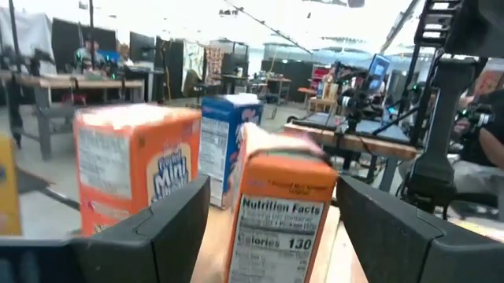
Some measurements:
Operator: Hey, is the hand aimed at the blue box near (233, 109) to within about 20 millimeters? Yes or no?
Robot: no
Operator: From the wrist cam's point of view, where is the orange box near (137, 138) relative to the gripper's aim, horizontally and vertically?
Robot: left 71 millimeters, up 12 millimeters
Operator: What is the depth gap between the gripper fingertips and the blue box near (233, 109), along the approach direction only?
Robot: 162 millimeters
